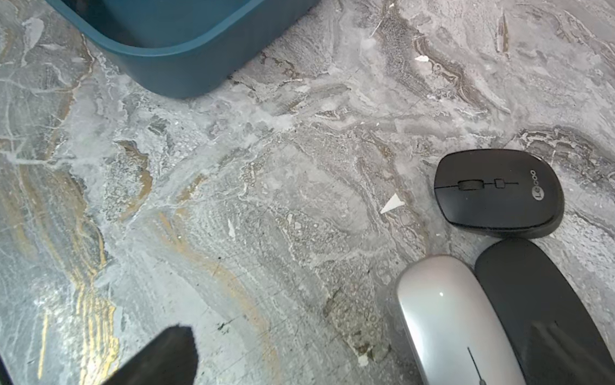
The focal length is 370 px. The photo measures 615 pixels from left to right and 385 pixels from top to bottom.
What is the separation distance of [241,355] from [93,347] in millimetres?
79

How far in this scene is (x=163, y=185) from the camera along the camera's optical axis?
0.867 ft

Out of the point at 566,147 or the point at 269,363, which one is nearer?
the point at 269,363

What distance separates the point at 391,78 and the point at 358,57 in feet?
0.111

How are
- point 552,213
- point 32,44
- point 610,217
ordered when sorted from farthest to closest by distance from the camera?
point 32,44, point 610,217, point 552,213

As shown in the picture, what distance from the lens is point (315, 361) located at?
0.762 feet

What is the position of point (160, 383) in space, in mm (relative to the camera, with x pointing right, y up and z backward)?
(-31, -38, -93)

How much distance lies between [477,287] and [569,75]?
227 mm

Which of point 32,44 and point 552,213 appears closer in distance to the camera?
point 552,213

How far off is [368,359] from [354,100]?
0.563 ft

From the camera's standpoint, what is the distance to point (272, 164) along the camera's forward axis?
0.270m

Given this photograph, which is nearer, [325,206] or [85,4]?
[325,206]

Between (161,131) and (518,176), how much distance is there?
25.4 cm

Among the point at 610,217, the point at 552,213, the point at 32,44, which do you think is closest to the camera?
the point at 552,213

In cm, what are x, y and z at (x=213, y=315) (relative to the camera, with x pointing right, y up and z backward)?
(-5.3, -6.5, -24.0)

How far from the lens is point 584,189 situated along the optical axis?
0.268 m

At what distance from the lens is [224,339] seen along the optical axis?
0.236 metres

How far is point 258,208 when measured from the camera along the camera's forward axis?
260 millimetres

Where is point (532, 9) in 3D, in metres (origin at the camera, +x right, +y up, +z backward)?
(0.233, 0.176, -0.329)

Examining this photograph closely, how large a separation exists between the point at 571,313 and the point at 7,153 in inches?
14.77

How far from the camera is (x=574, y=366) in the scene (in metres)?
0.074

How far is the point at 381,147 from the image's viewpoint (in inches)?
10.89

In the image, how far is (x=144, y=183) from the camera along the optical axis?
0.264 metres
